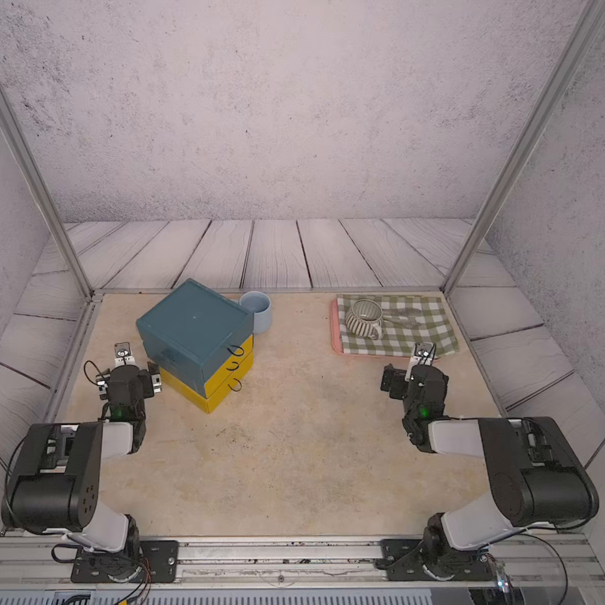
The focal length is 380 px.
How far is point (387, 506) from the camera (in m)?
0.815
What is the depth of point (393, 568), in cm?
73.2
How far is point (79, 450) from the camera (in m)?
0.483
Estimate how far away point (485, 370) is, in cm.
108.7
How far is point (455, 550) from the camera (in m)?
0.633
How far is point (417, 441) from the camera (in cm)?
70.9
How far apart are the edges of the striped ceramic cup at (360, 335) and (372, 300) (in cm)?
12.1
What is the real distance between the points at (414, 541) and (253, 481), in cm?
34.2
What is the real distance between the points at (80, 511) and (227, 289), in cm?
90.0
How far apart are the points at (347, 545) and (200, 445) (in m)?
0.376
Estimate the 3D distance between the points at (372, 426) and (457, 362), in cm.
33.3
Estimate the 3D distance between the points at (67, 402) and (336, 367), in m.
0.715
